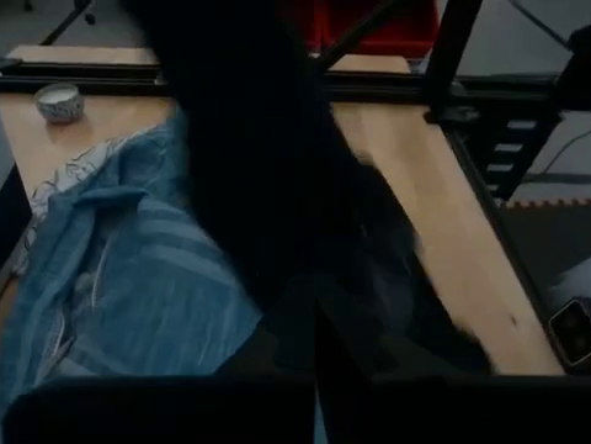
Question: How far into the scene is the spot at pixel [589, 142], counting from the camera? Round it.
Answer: The camera is 219 cm from the spot at pixel [589, 142].

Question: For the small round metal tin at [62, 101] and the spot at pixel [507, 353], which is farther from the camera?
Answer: I think the small round metal tin at [62, 101].

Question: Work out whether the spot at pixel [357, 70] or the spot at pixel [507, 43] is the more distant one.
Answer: The farther one is the spot at pixel [507, 43].

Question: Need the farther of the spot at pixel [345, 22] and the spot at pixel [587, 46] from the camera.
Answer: The farther one is the spot at pixel [345, 22].

